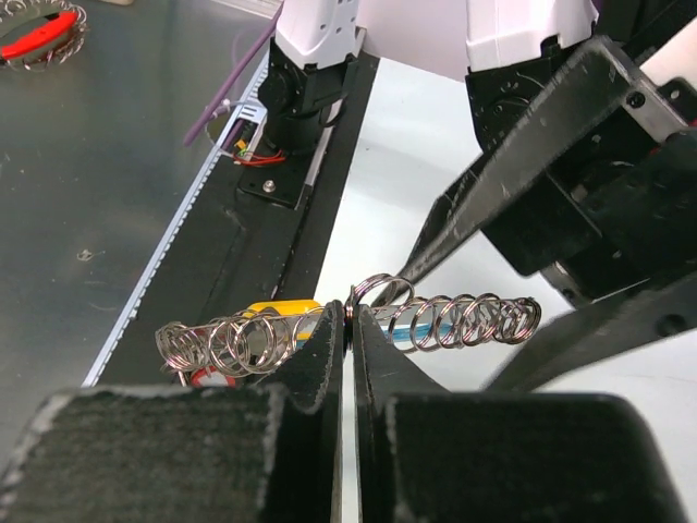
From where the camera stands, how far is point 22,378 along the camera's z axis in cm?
34.7

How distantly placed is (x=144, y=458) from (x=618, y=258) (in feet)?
0.564

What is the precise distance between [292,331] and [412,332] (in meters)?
0.049

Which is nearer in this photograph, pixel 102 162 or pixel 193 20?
pixel 102 162

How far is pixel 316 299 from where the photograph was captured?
44.4 cm

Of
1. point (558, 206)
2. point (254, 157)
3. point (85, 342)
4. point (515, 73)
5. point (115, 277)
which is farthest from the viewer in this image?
point (254, 157)

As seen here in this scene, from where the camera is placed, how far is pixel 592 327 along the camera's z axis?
5.86 inches

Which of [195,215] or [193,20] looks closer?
[195,215]

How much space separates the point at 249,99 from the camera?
0.567 metres

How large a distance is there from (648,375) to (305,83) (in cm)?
49.7

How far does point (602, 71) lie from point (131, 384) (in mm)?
387

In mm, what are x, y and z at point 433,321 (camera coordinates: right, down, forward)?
(33, 23, 173)

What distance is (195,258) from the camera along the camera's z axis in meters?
0.432

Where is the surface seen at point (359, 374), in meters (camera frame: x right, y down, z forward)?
(0.001, 0.023, 0.089)

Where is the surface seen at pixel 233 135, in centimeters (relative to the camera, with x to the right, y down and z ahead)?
(-15.0, -16.1, 53.2)

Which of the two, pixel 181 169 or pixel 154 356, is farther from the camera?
pixel 181 169

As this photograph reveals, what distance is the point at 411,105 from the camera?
646 millimetres

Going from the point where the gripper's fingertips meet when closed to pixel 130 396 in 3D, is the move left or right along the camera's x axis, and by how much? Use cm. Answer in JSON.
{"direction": "left", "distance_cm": 1.7}

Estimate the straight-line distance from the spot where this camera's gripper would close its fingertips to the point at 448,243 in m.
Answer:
0.047

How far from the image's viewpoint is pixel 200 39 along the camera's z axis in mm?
615

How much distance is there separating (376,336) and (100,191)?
452 mm

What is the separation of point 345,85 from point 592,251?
1.203 ft

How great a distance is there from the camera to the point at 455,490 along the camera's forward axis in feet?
0.098

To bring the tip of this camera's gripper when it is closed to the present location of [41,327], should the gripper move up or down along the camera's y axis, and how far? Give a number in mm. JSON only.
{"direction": "down", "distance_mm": 38}

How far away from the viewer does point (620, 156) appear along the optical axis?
159 mm

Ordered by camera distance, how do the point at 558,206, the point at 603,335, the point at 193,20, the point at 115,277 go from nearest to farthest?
the point at 603,335, the point at 558,206, the point at 115,277, the point at 193,20

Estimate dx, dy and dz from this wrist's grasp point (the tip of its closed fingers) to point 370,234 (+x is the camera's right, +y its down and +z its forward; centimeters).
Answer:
(2.2, -5.2, 35.4)
